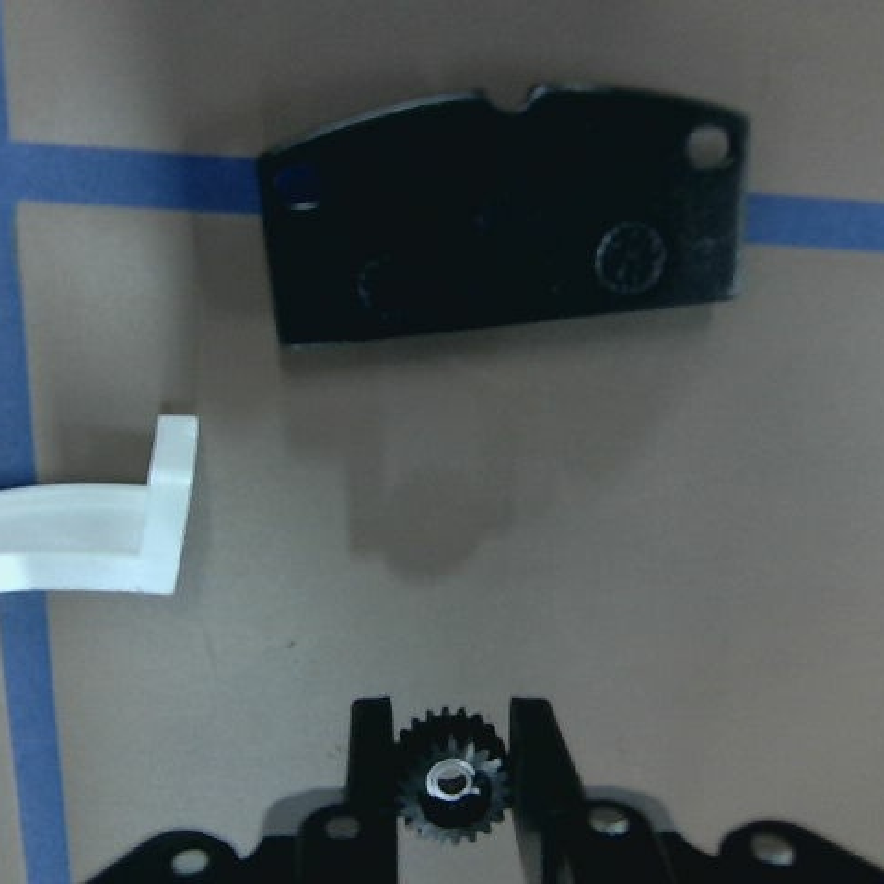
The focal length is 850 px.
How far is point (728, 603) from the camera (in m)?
0.207
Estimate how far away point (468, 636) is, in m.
0.199
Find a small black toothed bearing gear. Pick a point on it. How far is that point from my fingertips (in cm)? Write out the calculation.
Where the fingertips would meet: at (450, 751), depth ≈ 16.0 cm
Small black toothed bearing gear: at (455, 781), depth ≈ 15.5 cm
Ahead = object depth − fingertip depth = 15.5 − 16.0 = -0.5 cm
Right of the fingertips ≈ 0.1 cm
Down from the fingertips ≈ 0.4 cm
Distance = √(ahead² + right² + down²) = √((-0.5)² + 0.1² + 0.4²) = 0.6 cm
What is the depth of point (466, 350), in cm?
17.3
